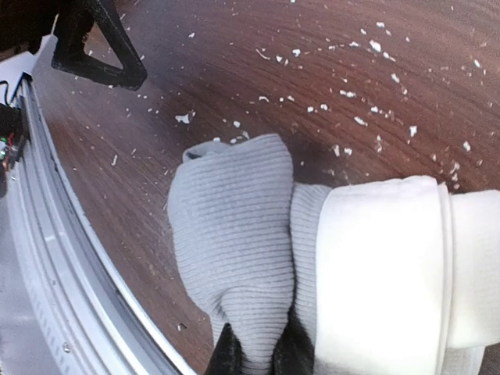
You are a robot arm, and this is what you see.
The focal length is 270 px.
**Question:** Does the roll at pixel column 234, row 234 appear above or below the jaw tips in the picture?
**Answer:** above

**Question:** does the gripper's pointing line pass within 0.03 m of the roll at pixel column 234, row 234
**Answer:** no

